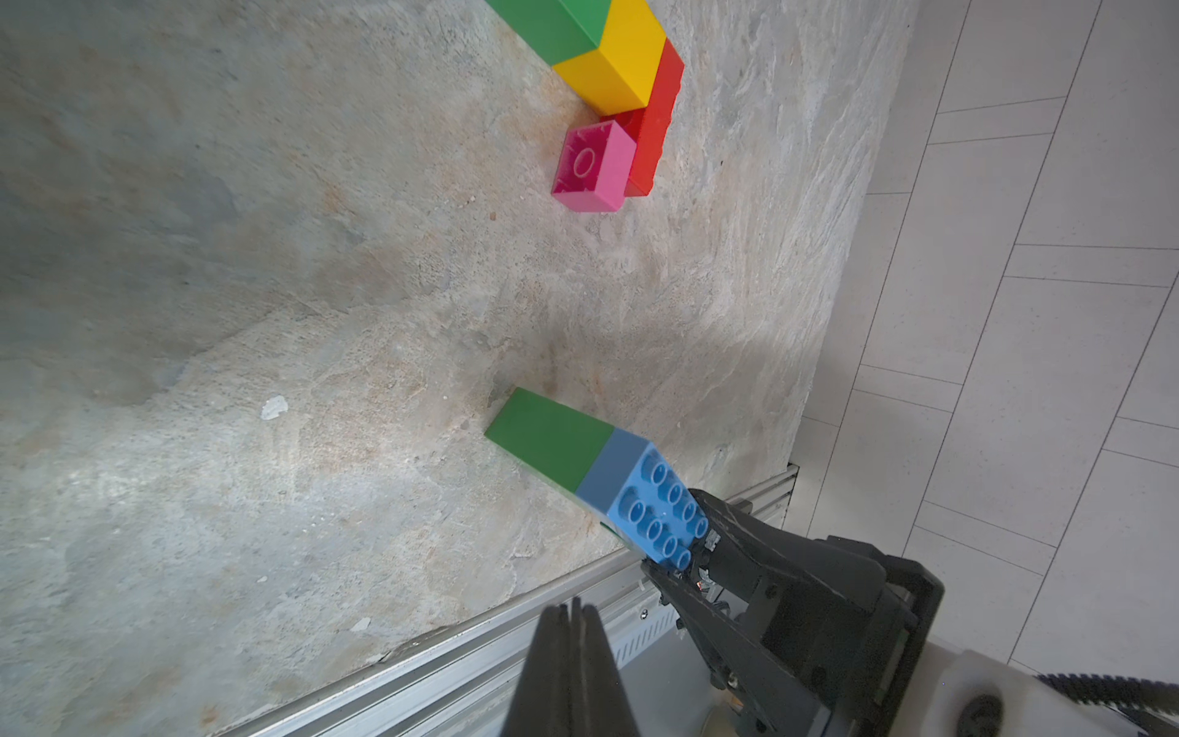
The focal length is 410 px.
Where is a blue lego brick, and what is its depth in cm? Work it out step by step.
Position in the image: (632, 487)
Opposite edges: (622, 535), (671, 470)
Size in the image = √((671 - 622)² + (535 - 470)²) = 81 px
Actual size ≈ 3.1 cm
Depth = focal length · actual size / size in the image = 410 · 3.1 / 81 = 15.7 cm
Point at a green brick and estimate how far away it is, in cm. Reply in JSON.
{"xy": [559, 26], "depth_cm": 16.3}
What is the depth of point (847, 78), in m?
0.426
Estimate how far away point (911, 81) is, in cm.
59.4
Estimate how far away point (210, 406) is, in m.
0.134
